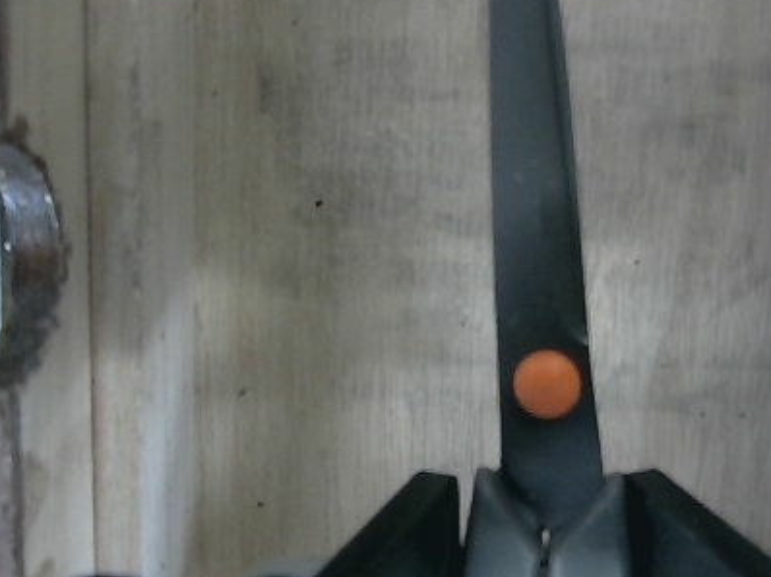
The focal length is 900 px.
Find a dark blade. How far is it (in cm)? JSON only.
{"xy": [551, 457], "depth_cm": 12.9}
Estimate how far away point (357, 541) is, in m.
0.114
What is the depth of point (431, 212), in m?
0.202
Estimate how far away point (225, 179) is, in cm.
20.3
